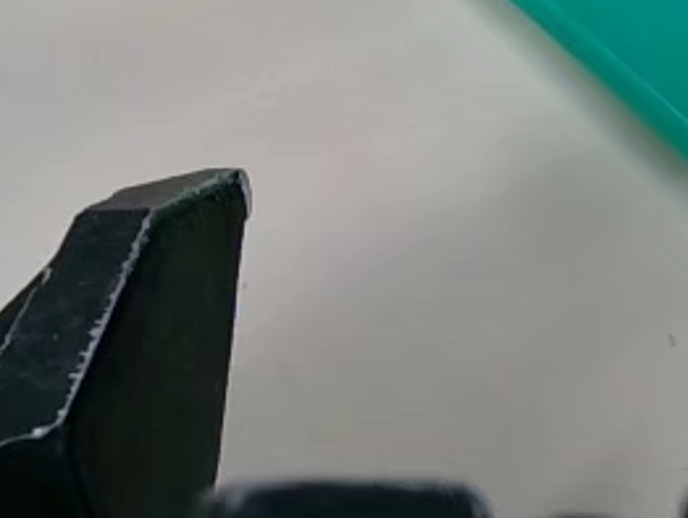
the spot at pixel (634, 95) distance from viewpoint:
19.2 cm
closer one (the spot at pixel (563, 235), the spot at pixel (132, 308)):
the spot at pixel (132, 308)
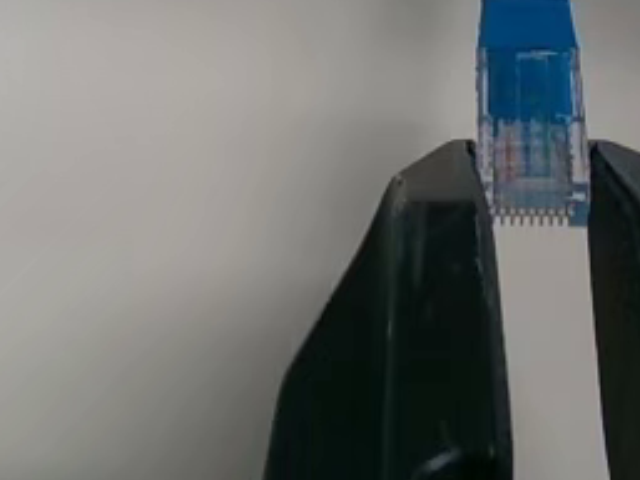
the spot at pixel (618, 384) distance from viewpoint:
7.7 cm
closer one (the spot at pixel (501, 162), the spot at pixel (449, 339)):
the spot at pixel (449, 339)
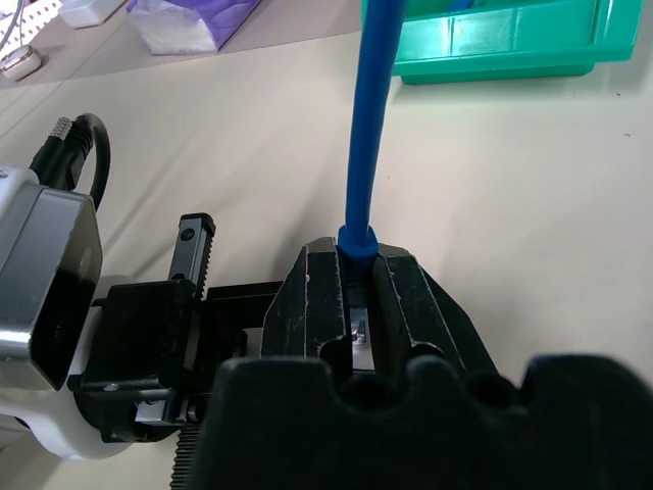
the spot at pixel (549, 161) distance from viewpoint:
17.2 cm
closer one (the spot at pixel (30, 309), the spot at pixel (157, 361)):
the spot at pixel (30, 309)
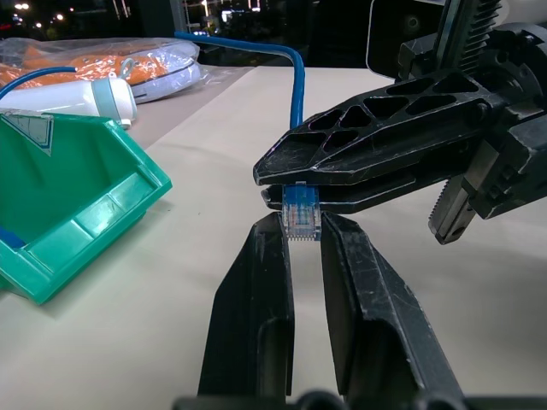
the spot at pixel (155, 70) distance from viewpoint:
49.1 cm
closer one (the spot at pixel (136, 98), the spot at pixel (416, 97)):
the spot at pixel (416, 97)
